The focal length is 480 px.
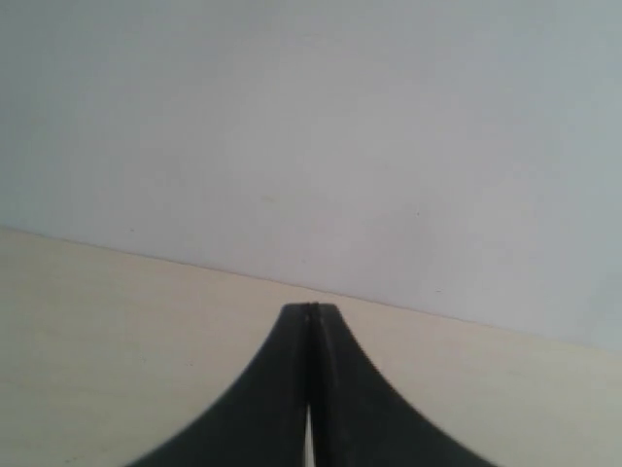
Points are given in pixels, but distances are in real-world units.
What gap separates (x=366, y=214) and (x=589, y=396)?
15.72 inches

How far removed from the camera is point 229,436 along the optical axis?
0.065 metres

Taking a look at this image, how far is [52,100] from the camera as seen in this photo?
596 mm

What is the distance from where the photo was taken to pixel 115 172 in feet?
2.109

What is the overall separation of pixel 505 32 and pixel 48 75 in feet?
1.956

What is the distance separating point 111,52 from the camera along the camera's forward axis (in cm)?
58.8

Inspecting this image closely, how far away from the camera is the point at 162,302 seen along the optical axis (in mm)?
578

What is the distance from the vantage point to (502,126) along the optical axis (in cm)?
71.7

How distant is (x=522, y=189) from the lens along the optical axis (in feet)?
2.513

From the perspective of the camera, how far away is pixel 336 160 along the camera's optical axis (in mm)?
693

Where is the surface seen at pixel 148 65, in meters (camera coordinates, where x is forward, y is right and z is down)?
(0.601, -0.201, -0.182)

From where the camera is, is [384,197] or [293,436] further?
[384,197]

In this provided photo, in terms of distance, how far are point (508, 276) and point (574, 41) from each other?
0.381 m

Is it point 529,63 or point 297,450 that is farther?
point 529,63

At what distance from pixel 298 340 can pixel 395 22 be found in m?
0.614

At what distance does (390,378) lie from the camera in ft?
1.852

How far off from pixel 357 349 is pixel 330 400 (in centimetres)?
1.8

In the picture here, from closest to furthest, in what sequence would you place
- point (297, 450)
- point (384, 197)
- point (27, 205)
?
point (297, 450), point (27, 205), point (384, 197)

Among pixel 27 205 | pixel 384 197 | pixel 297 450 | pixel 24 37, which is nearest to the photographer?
pixel 297 450

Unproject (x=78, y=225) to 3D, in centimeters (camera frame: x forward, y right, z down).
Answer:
(65.8, -31.5, 1.8)

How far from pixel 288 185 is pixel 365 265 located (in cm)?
18.9

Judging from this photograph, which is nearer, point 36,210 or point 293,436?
point 293,436

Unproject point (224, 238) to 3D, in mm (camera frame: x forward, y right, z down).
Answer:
(706, -124, 40)
